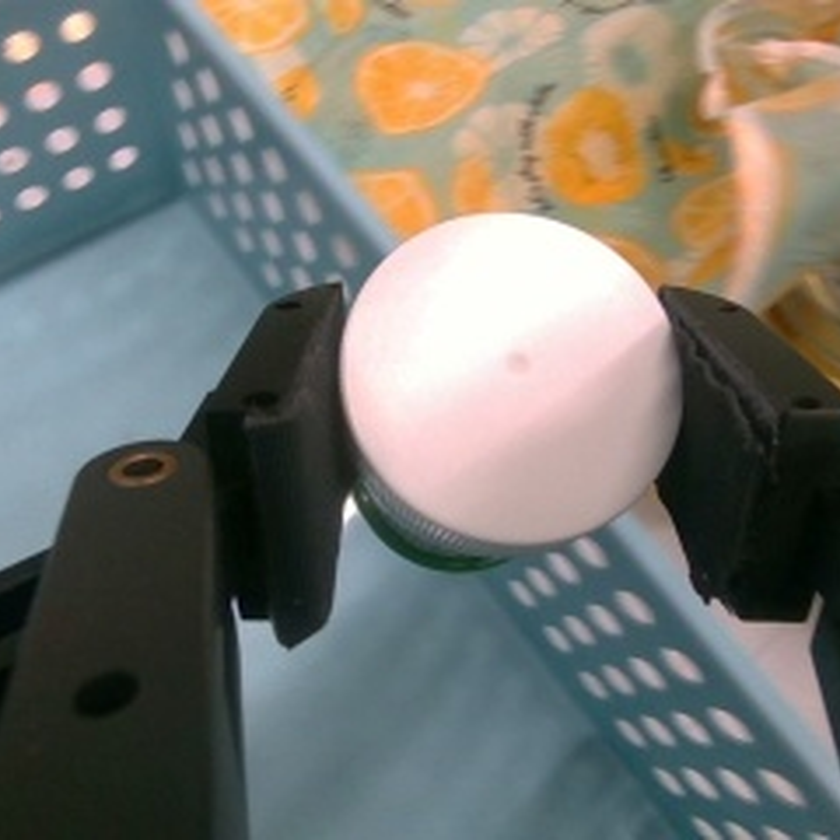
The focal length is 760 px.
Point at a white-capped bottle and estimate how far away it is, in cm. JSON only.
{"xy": [509, 428], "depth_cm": 7.9}
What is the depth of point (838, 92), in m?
0.183
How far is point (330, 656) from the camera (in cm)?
21.1
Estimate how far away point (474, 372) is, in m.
0.079
